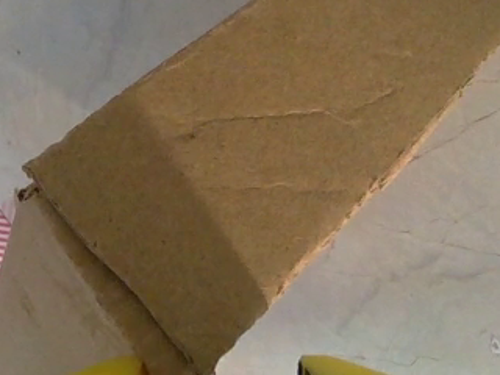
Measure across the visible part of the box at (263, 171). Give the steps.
Real size ≈ 4.2 cm
Endpoints: (152, 74), (334, 234)
Size in the image = √((334 − 152)² + (234 − 74)²) = 242 px
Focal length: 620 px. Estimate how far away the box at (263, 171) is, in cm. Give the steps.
Distance = focal length × real size / size in the image = 620 × 4.2 / 242 = 10.8 cm
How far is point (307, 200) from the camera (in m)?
0.11
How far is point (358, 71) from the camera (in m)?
0.12
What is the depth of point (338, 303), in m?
0.31
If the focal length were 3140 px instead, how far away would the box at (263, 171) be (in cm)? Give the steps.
Distance = focal length × real size / size in the image = 3140 × 4.2 / 242 = 54.5 cm
